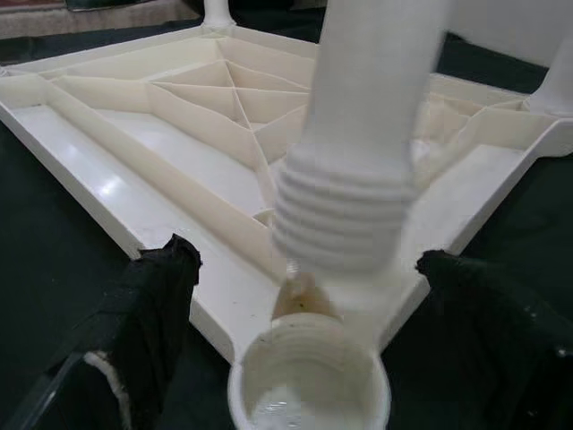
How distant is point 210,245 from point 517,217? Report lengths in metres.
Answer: 0.195 m or so.
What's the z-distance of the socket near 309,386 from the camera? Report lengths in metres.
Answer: That's 0.134 m.
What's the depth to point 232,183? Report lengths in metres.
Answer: That's 0.254 m.
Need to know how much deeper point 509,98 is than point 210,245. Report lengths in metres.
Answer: Depth difference is 0.106 m.
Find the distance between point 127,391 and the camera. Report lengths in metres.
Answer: About 0.061 m from the camera.
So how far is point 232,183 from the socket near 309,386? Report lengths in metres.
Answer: roughly 0.155 m
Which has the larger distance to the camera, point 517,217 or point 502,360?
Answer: Farther: point 517,217
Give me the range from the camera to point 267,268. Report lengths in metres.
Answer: I'd say 0.188 m.
